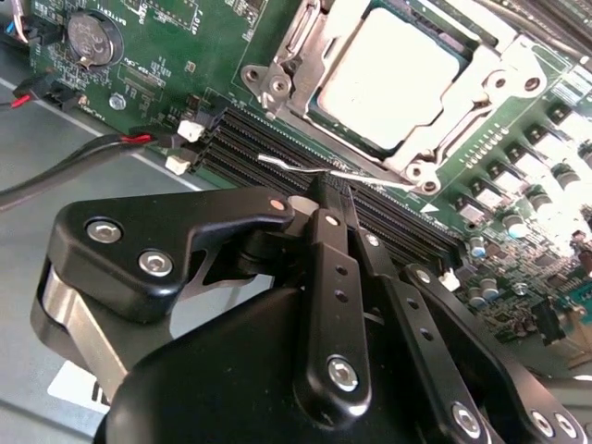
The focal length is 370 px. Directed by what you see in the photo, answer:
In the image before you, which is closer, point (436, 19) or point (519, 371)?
point (519, 371)

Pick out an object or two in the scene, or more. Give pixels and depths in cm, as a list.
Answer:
- thin silvery locking lever (338, 172): 17.1 cm
- cpu cover (302, 55): 13.9 cm

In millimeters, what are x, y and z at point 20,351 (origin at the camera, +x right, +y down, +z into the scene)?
(-82, 39, 108)

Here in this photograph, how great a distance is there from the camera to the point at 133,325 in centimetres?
7.0

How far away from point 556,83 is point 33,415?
203 mm

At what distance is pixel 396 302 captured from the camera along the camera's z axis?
0.302 feet

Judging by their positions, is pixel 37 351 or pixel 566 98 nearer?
pixel 37 351

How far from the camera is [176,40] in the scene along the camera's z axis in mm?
152

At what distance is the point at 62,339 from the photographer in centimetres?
7.6

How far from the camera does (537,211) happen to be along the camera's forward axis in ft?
0.52

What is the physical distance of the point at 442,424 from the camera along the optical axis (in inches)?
2.43

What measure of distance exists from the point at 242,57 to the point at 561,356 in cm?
21.6

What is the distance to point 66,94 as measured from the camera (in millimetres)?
172

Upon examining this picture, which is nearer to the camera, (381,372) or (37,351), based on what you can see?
(381,372)

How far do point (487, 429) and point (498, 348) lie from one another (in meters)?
0.04

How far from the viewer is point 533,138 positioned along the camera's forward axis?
146mm

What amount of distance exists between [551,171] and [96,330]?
17.6 centimetres

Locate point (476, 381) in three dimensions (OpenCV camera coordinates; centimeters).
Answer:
(4.6, 4.1, 9.2)
